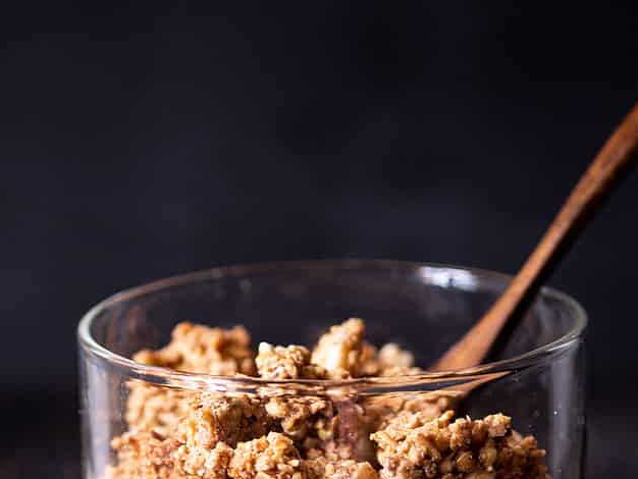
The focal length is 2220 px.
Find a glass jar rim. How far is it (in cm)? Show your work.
Pixel: (354, 383)
Endpoints: (77, 337), (587, 320)
Apparent span = √((587 - 77)² + (337 - 320)²) = 510 px
Physical span ≈ 9.6 cm
Depth = focal length · physical span / apparent span = 2220 · 9.6 / 510 = 41.8 cm
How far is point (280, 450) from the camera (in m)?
0.397
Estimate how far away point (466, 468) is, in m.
0.400
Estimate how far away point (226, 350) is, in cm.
45.2
